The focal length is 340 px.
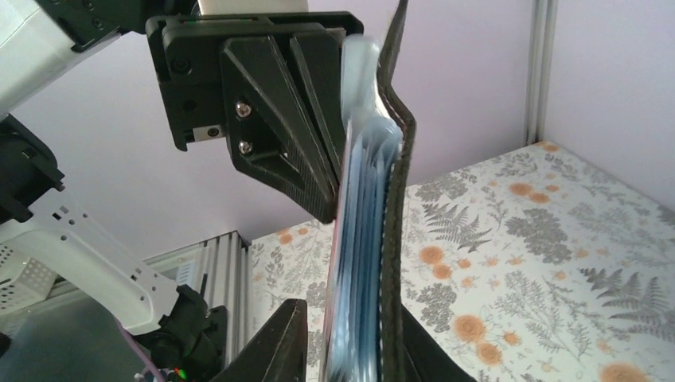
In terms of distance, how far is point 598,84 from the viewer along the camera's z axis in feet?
1.972

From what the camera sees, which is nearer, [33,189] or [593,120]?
[33,189]

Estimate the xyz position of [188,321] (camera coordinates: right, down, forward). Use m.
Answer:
(-0.201, 0.170, 0.452)

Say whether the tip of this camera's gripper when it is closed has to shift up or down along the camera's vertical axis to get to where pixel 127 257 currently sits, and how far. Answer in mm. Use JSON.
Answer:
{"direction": "down", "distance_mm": 43}

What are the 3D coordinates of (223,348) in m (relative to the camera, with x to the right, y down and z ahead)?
(-0.184, 0.245, 0.540)

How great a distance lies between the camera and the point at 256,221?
0.784 meters

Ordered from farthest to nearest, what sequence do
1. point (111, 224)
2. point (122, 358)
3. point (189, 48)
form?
point (111, 224) > point (122, 358) > point (189, 48)

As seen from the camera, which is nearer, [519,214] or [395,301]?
[395,301]

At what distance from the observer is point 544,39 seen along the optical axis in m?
0.666

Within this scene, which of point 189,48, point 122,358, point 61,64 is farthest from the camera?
point 122,358

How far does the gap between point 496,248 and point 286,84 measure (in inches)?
21.33

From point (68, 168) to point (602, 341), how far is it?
892 millimetres

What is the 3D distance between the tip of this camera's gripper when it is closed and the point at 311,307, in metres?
0.503

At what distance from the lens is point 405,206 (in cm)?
71.2

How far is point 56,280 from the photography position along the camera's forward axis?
2.645 ft

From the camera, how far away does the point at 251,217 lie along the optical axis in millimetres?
776

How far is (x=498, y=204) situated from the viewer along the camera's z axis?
0.651m

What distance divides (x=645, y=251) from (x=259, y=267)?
640mm

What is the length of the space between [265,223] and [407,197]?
328 mm

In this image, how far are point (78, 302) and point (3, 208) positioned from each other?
1.733 feet

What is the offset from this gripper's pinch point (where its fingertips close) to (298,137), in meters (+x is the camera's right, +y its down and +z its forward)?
(-0.017, -0.055, 0.030)

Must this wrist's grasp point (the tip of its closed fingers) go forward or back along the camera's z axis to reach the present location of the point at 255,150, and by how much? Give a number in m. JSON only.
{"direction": "forward", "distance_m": 0.069}

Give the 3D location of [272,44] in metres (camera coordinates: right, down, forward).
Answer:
(-0.027, -0.061, 0.139)

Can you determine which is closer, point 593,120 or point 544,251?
point 544,251

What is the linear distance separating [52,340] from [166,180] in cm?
37.5

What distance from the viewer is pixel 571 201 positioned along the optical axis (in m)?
0.611

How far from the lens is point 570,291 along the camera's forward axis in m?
0.482
